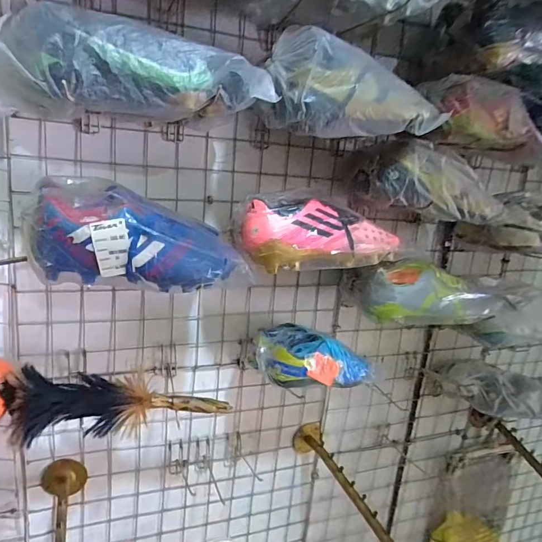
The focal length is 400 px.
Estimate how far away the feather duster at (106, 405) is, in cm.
56.8
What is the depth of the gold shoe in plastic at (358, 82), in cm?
55.3
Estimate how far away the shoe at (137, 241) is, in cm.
52.3
